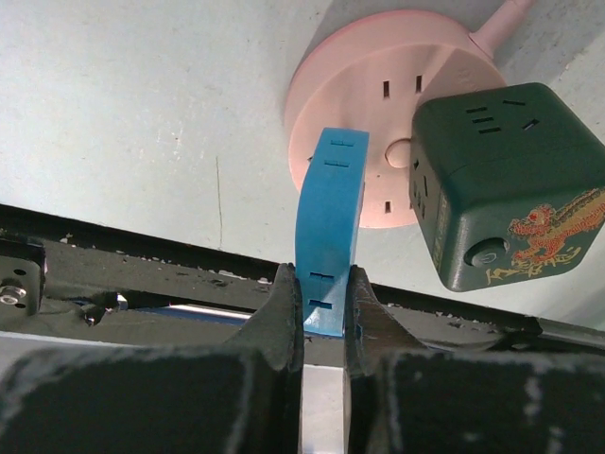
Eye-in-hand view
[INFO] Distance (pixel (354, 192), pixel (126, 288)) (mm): 224
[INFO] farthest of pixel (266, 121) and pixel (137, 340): pixel (137, 340)
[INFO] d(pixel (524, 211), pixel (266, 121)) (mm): 122
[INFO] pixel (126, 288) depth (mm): 285
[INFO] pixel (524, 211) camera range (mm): 122
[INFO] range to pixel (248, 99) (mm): 185
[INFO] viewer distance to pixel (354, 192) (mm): 113
